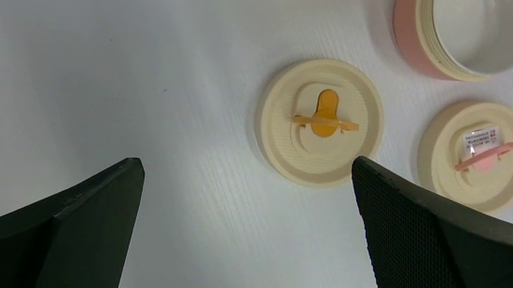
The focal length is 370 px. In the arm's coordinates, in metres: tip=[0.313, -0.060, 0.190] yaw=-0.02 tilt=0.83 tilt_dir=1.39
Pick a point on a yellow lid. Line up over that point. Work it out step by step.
Yellow lid: at (321, 116)
Where the gripper would land: (212, 131)
Offset right in the picture ≈ 0.092 m
Offset up in the picture ≈ 0.012 m
Picture right, in the arm's axes = (cos(yaw), sin(yaw)) = (cos(-0.02), sin(-0.02)) = (1.000, -0.020)
Picture up, in the arm's axes = (-sin(yaw), cos(yaw)) = (0.020, 1.000)
Move = offset right × picture right + offset up × picture up = 0.092 × (1.000, -0.020) + 0.012 × (0.020, 1.000) = (0.092, 0.010) m
New position = tip + move = (0.313, -0.060) + (0.092, 0.010) = (0.405, -0.050) m
Distance to move = √(0.092² + 0.010²) = 0.093 m
Lined up before moving (within 0.02 m)? 0.093 ≥ 0.02, so no
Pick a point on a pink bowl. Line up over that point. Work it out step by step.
Pink bowl: at (406, 28)
Where the gripper would land: (212, 131)
Offset right in the picture ≈ 0.167 m
Offset up in the picture ≈ 0.089 m
Picture right, in the arm's axes = (cos(yaw), sin(yaw)) = (cos(-0.02), sin(-0.02)) = (1.000, -0.020)
Picture up, in the arm's axes = (-sin(yaw), cos(yaw)) = (0.020, 1.000)
Move = offset right × picture right + offset up × picture up = 0.167 × (1.000, -0.020) + 0.089 × (0.020, 1.000) = (0.169, 0.086) m
New position = tip + move = (0.313, -0.060) + (0.169, 0.086) = (0.482, 0.026) m
Distance to move = √(0.169² + 0.086²) = 0.190 m
Lined up before moving (within 0.02 m)? 0.190 ≥ 0.02, so no
